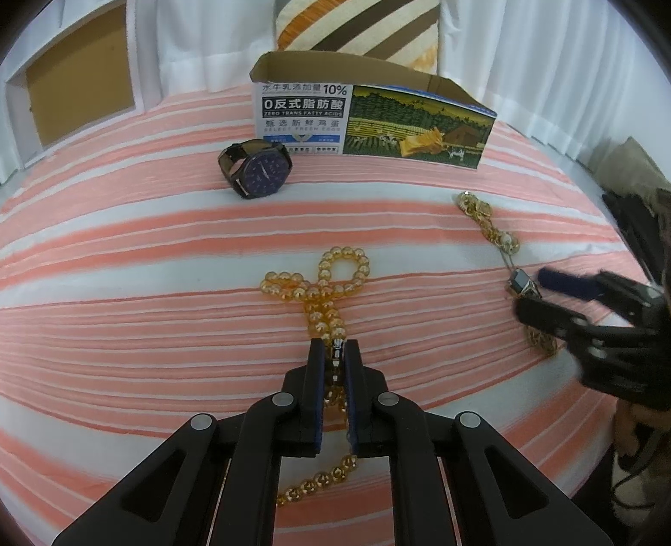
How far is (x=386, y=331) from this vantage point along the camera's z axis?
0.448ft

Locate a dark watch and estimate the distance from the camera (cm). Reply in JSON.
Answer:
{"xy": [257, 166], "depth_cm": 17.7}

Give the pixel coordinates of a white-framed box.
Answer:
(76,95)

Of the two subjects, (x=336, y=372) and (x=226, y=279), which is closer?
(x=336, y=372)

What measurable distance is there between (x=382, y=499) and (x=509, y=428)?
8.0cm

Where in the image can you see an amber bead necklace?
(329, 288)

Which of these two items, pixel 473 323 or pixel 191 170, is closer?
pixel 473 323

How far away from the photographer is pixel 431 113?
0.23m

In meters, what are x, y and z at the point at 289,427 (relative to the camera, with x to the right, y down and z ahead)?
(-0.013, 0.045, 0.067)

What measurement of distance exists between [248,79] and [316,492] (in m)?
0.67

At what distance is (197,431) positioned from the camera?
5.7 cm

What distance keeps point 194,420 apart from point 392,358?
3.80 inches

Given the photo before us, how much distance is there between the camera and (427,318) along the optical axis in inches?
5.70

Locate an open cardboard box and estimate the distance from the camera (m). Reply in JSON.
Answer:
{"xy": [372, 116], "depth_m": 0.224}

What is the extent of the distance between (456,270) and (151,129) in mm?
451

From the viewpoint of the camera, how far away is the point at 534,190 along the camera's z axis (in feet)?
1.01

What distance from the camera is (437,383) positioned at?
12.0 cm

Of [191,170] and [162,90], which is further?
[162,90]

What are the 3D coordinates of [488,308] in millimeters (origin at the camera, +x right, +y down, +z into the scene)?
(102, 23, 154)

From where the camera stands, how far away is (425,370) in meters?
0.12

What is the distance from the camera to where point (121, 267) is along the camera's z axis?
0.455 ft
